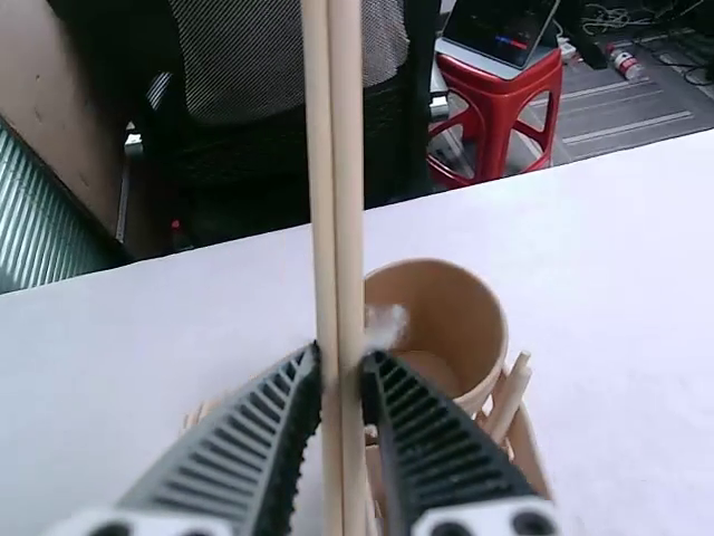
Work out how far the spot at (461, 223) is from the camera's viewpoint.
=> 45.7 centimeters
Looking at this photo, what's the depth of the spot at (605, 174)?
=> 47.9 centimeters
Tell me the distance from the viewpoint to the spot at (162, 394).
=> 39.6 centimeters
Along the viewing direction, how far away is the spot at (657, 505)?
=> 32.8 centimeters
How far does the spot at (213, 375) lie from the point of view of this shot?
=> 40.3 centimeters
